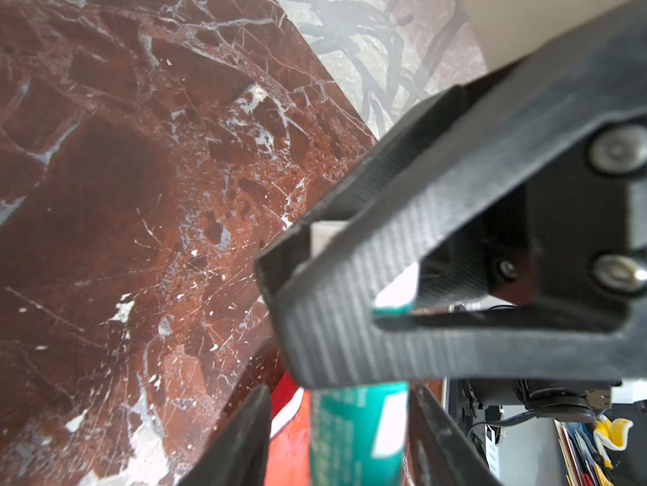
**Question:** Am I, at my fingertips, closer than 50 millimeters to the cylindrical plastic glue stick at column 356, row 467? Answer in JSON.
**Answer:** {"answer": true}

